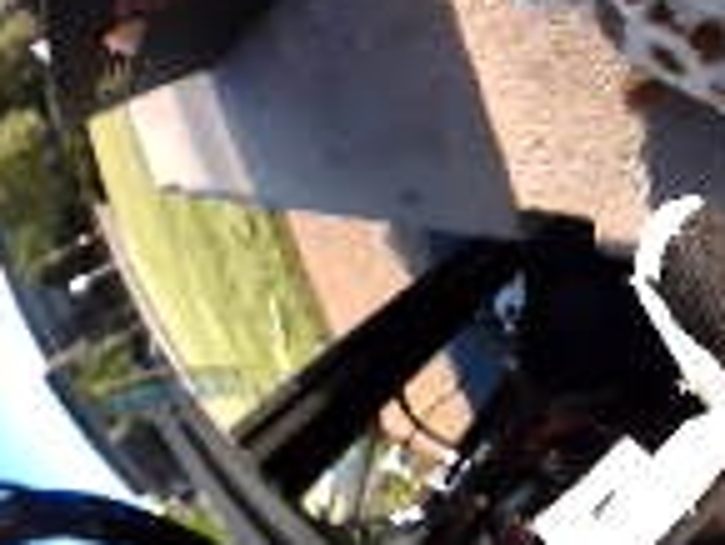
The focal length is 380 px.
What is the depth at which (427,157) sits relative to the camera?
0.655ft

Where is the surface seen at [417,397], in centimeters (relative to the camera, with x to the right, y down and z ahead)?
(21.6, 54.8, 163.7)

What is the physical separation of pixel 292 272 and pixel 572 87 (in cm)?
174.6

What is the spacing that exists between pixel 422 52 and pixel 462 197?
0.256 feet

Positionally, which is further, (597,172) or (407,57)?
(407,57)

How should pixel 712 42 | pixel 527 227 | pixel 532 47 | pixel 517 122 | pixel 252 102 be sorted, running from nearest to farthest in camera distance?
1. pixel 712 42
2. pixel 532 47
3. pixel 517 122
4. pixel 527 227
5. pixel 252 102

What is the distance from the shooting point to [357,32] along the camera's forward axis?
0.189 meters

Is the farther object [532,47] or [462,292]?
[462,292]

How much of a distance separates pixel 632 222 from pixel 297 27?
229 millimetres

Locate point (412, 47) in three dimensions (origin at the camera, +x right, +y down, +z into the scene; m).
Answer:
(0.018, -0.109, 0.169)

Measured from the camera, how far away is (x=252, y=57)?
278 mm

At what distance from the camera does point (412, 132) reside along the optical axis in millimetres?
198

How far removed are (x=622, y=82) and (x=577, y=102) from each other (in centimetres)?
2.1

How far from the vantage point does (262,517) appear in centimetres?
24.4

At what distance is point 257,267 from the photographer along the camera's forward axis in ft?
7.000

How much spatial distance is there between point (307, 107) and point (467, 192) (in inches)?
5.27

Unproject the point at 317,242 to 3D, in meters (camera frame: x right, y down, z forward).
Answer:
(-0.177, -0.113, 1.523)

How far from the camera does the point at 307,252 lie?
164.2cm

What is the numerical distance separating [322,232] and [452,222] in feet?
4.160

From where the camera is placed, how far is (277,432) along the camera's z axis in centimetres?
24.6

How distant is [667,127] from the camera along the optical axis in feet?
0.329

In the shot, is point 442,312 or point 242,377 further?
point 242,377

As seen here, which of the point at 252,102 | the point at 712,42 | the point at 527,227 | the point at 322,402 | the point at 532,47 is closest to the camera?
the point at 712,42
